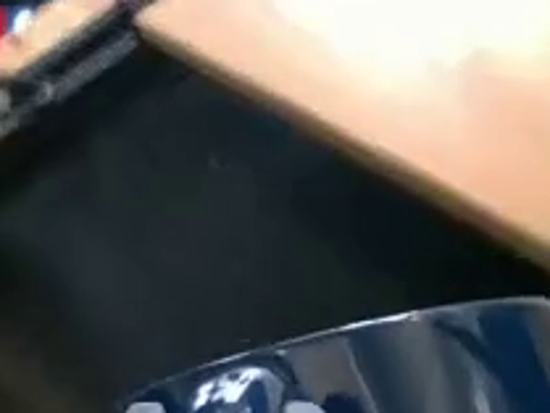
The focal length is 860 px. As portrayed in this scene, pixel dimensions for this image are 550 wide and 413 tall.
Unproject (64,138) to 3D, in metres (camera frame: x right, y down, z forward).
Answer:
(-0.136, -0.043, 0.541)

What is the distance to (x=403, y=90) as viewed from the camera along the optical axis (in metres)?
0.36

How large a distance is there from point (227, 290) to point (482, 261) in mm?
108

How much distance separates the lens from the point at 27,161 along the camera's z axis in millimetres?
534

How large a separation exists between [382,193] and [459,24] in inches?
3.03

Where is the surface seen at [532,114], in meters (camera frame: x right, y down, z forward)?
(0.091, -0.032, 0.328)

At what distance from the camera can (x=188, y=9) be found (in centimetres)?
50.3

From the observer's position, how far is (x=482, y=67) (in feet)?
1.18

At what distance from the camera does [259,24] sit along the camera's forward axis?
0.46 metres

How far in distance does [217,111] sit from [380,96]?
0.505ft

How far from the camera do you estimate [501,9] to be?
38.4cm

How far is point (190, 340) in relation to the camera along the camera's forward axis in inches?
14.21

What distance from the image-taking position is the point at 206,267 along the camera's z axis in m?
0.40

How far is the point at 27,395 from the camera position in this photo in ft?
1.21

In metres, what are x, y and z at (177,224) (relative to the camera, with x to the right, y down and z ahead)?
(-0.050, 0.010, 0.430)
